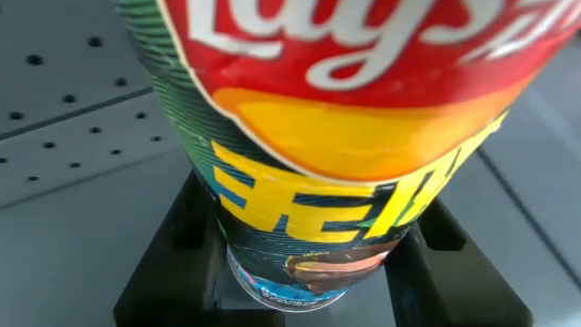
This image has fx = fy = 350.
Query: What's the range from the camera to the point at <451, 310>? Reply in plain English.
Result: The camera is separated from the point at <451, 310> by 6.8 cm.
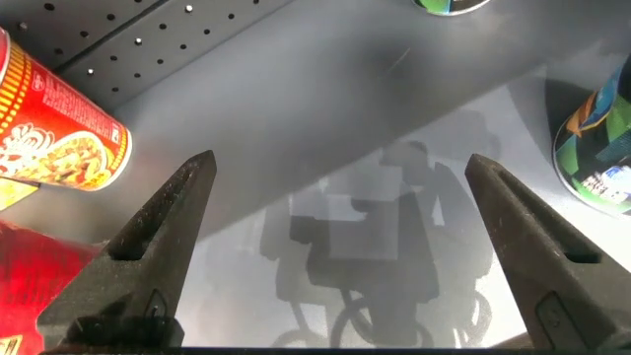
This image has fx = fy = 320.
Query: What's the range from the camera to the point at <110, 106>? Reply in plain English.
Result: The camera is separated from the point at <110, 106> by 29.3 cm.
